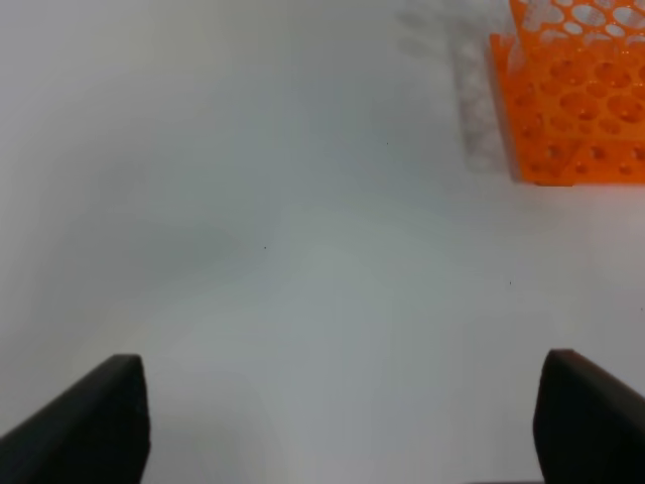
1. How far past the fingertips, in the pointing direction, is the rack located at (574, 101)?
0.349 m.
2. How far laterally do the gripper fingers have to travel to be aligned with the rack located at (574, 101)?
Right 0.177 m.
